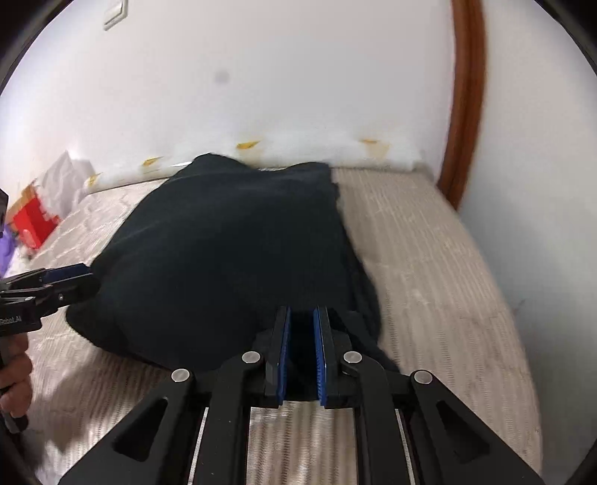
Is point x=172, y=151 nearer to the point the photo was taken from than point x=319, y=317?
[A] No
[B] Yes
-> [A] No
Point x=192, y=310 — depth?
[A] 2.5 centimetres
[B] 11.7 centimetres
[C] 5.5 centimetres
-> [B] 11.7 centimetres
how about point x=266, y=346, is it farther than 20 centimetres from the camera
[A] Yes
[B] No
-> [B] No
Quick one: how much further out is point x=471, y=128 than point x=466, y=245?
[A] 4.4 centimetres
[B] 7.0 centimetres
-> [B] 7.0 centimetres
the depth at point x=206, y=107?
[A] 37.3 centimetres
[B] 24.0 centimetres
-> [A] 37.3 centimetres
